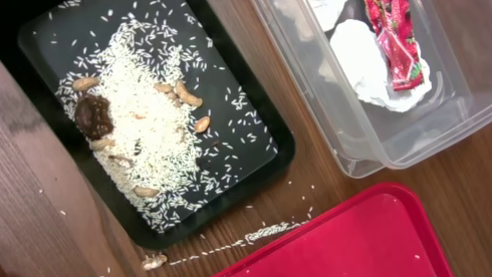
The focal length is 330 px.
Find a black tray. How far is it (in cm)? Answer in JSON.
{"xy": [12, 18], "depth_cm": 30.7}
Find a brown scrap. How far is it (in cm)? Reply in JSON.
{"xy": [188, 98], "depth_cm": 34.5}
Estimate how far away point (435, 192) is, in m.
0.41
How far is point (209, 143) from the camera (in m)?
0.35
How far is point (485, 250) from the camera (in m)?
0.42
